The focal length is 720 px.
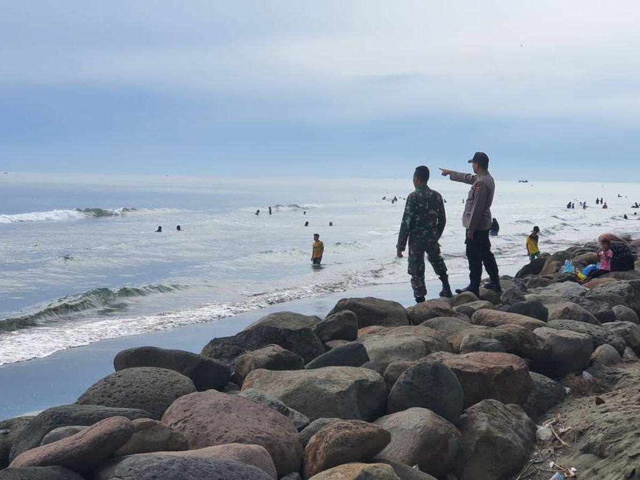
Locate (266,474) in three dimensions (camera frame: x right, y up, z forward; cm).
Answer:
(-24, -106, 323)

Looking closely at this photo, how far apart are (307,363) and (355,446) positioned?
2.46 metres

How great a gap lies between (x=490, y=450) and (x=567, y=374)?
175cm

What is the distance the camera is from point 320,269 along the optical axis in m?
22.6

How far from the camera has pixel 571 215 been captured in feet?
182

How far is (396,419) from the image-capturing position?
4.19 metres

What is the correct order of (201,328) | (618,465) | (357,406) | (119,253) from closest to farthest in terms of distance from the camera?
(618,465) < (357,406) < (201,328) < (119,253)

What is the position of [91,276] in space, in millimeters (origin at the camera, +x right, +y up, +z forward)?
(-7049, -1138, 22040)

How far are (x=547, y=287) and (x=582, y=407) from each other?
5238mm

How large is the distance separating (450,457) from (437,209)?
540 centimetres

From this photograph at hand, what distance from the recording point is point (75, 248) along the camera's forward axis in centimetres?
3175

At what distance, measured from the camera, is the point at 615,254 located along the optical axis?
409 inches

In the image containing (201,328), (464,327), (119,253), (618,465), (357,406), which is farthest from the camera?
(119,253)

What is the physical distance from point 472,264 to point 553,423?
4.55 meters

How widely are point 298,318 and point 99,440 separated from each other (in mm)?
4507

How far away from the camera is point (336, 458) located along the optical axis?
366cm

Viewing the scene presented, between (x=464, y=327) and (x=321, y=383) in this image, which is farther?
(x=464, y=327)

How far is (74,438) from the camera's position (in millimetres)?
3380

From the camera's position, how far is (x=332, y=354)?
5.40 meters

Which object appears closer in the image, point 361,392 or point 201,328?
point 361,392

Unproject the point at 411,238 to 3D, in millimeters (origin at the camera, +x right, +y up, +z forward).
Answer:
(1169, 19, 9186)

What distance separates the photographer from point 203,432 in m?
3.92

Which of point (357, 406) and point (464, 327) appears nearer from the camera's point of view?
point (357, 406)
